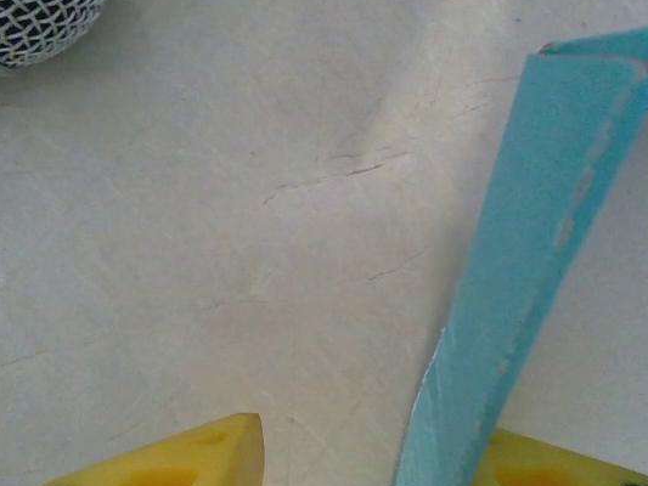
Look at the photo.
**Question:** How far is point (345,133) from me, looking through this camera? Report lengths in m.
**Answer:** 0.125 meters

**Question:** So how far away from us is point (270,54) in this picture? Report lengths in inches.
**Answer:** 4.9 inches

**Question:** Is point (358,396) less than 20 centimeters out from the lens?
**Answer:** Yes

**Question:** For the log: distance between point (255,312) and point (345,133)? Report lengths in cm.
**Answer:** 5.1 centimeters

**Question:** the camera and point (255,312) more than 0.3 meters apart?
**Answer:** No

